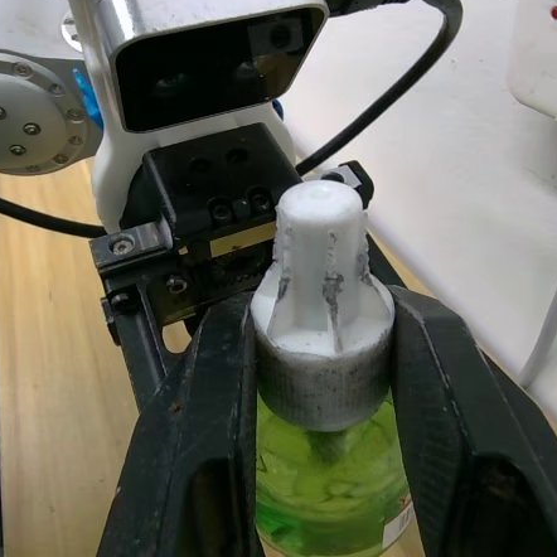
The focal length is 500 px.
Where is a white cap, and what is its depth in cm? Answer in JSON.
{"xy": [323, 316], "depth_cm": 8.3}
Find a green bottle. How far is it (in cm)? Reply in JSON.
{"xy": [332, 488], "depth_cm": 10.3}
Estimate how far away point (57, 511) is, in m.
0.282
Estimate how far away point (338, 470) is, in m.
0.101
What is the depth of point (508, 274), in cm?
32.1
